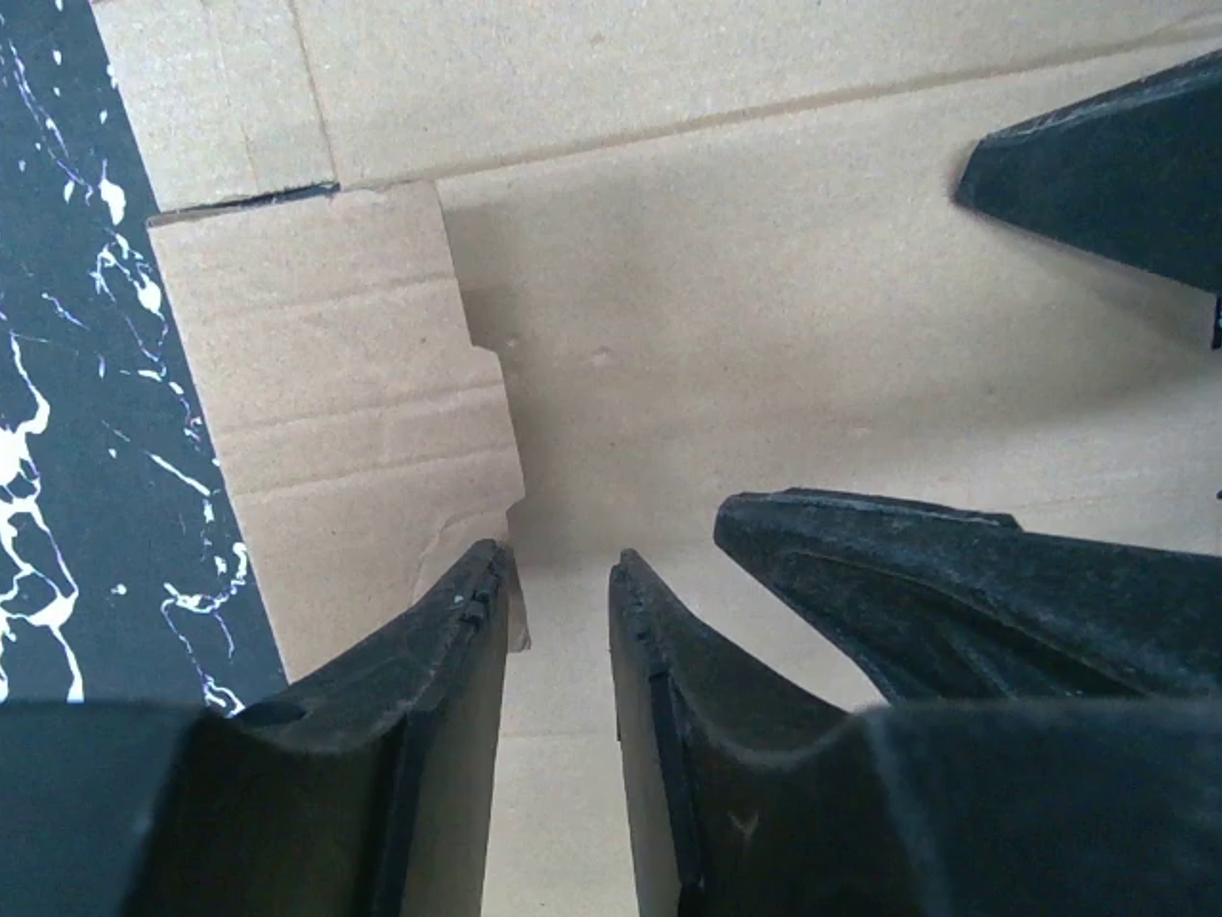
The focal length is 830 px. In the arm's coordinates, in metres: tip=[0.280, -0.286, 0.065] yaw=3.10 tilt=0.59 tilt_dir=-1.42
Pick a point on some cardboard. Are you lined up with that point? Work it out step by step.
Cardboard: at (354, 402)
Going straight down, the gripper lands at: (581, 487)
Gap right in the image ≈ -0.040 m
Gap up in the image ≈ 0.026 m
Image right, in the arm's axes = (cos(yaw), sin(yaw)) = (cos(3.10), sin(3.10)) = (-0.999, 0.042)
Image up, in the arm's axes = (-sin(yaw), cos(yaw)) = (-0.042, -0.999)
Move = gap right × image right + gap up × image up = -0.040 × (-0.999, 0.042) + 0.026 × (-0.042, -0.999) = (0.039, -0.028) m
New position = tip + move = (0.280, -0.286) + (0.039, -0.028) = (0.319, -0.314) m
Length of the move = √(0.039² + (-0.028)²) = 0.048 m
Lined up (within 0.02 m)? 0.048 ≥ 0.02, so no
